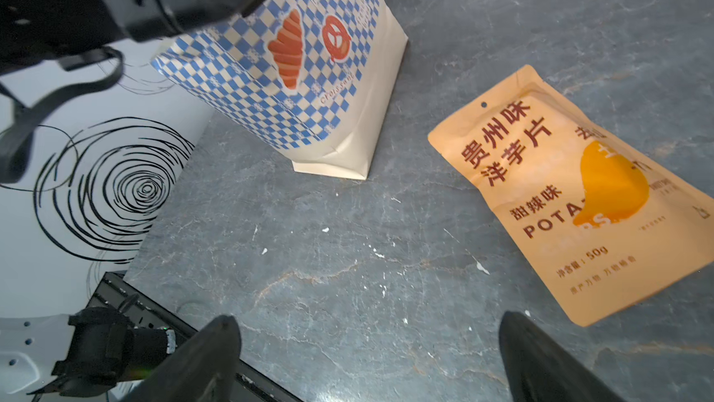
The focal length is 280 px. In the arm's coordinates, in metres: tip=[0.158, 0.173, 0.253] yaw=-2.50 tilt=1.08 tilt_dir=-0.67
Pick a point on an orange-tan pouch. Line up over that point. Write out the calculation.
Orange-tan pouch: pixel (583, 196)
Spot straight below the gripper: (472, 342)
Gap right in the image ≈ 0.128 m
Gap up in the image ≈ 0.108 m
Image right, in the arm's axes = (cos(yaw), sin(yaw)) = (cos(-2.50), sin(-2.50)) = (-0.801, -0.598)
Image up, in the arm's axes = (-sin(yaw), cos(yaw)) = (0.598, -0.801)
Move = gap right × image right + gap up × image up = 0.128 × (-0.801, -0.598) + 0.108 × (0.598, -0.801) = (-0.038, -0.163) m
Target = tip + move = (0.158, 0.173) + (-0.038, -0.163) = (0.120, 0.010) m
Distance to move = √((-0.038)² + (-0.163)²) = 0.167 m
Already lined up (within 0.02 m)? 0.167 ≥ 0.02, so no
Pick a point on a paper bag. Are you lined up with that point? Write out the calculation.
Paper bag: pixel (281, 70)
Spot straight below the gripper: (472, 342)
Gap right in the image ≈ -0.121 m
Gap up in the image ≈ 0.229 m
Image right, in the arm's axes = (cos(yaw), sin(yaw)) = (cos(-2.50), sin(-2.50)) = (-0.801, -0.598)
Image up, in the arm's axes = (-sin(yaw), cos(yaw)) = (0.598, -0.801)
Move = gap right × image right + gap up × image up = -0.121 × (-0.801, -0.598) + 0.229 × (0.598, -0.801) = (0.234, -0.111) m
Target = tip + move = (0.158, 0.173) + (0.234, -0.111) = (0.392, 0.062) m
Distance to move = √(0.234² + (-0.111)²) = 0.259 m
Lined up (within 0.02 m)? 0.259 ≥ 0.02, so no
